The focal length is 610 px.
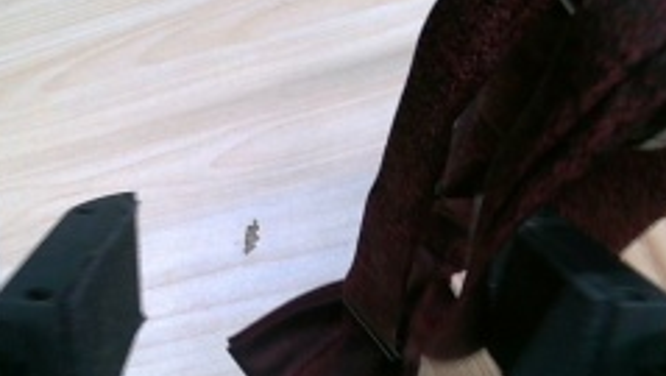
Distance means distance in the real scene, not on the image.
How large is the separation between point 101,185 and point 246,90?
0.082 metres

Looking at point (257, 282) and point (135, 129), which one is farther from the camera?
point (135, 129)

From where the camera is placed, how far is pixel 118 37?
307 mm

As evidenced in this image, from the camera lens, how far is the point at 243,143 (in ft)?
0.912

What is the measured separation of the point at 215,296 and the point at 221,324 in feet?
0.040

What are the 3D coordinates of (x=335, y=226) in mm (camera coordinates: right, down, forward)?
(0, 17, 260)

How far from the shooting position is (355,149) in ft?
0.909

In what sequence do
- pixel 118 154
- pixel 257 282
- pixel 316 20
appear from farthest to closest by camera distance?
pixel 316 20 > pixel 118 154 > pixel 257 282

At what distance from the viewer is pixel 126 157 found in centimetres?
27.5

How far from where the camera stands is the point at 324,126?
28.2 centimetres

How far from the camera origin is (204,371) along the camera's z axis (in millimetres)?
230

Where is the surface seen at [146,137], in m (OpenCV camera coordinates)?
(-0.088, -0.024, 0.279)

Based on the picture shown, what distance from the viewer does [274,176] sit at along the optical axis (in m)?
0.270

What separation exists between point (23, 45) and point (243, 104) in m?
0.125

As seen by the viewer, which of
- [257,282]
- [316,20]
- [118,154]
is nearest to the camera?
[257,282]

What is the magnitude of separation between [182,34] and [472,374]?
211 mm

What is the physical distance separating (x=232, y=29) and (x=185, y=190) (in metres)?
0.092

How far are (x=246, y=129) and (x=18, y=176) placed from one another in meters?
0.110

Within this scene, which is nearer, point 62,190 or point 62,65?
point 62,190

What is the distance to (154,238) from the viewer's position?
256 millimetres

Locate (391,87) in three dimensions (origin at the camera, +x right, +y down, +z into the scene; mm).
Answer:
(26, -46, 292)

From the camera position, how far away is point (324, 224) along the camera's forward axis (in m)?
0.260
